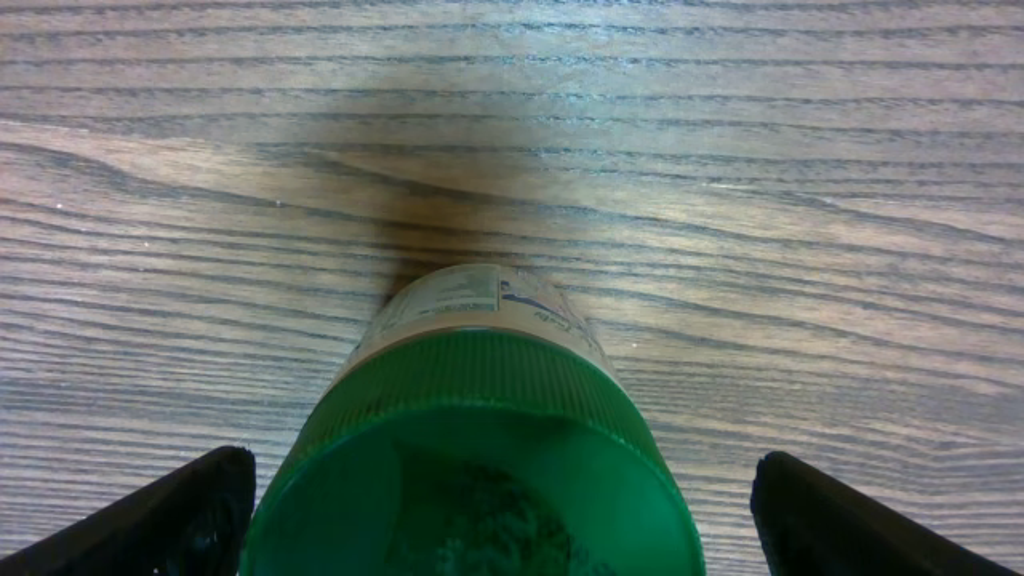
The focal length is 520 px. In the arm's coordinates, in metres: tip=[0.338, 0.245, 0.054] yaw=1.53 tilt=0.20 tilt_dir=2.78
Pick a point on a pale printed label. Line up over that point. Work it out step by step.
Pale printed label: at (471, 296)
Going straight down, the gripper lands at: (495, 357)
Offset right in the image ≈ -0.006 m
Offset up in the image ≈ 0.028 m
Image right, in the arm's axes = (cos(yaw), sin(yaw)) = (cos(1.53), sin(1.53)) = (0.041, 0.999)
Image up, in the arm's axes = (-sin(yaw), cos(yaw)) = (-0.999, 0.041)
Move = offset right × image right + offset up × image up = -0.006 × (0.041, 0.999) + 0.028 × (-0.999, 0.041) = (-0.028, -0.005) m
Target = tip + move = (0.338, 0.245) + (-0.028, -0.005) = (0.310, 0.240) m
Distance to move = √((-0.028)² + (-0.005)²) = 0.028 m
Lined up to begin with (within 0.02 m)? 0.028 ≥ 0.02, so no
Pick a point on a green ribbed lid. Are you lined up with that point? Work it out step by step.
Green ribbed lid: at (474, 464)
Going straight down, the gripper lands at: (495, 357)
Offset right in the image ≈ -0.006 m
Offset up in the image ≈ 0.017 m (measured in the arm's xy plane; from this camera angle, the point appears below the landing spot)
Image right, in the arm's axes = (cos(yaw), sin(yaw)) = (cos(1.53), sin(1.53)) = (0.041, 0.999)
Image up, in the arm's axes = (-sin(yaw), cos(yaw)) = (-0.999, 0.041)
Move = offset right × image right + offset up × image up = -0.006 × (0.041, 0.999) + 0.017 × (-0.999, 0.041) = (-0.017, -0.005) m
Target = tip + move = (0.338, 0.245) + (-0.017, -0.005) = (0.321, 0.240) m
Distance to move = √((-0.017)² + (-0.005)²) = 0.018 m
Lined up (within 0.02 m)? 0.018 < 0.02, so yes
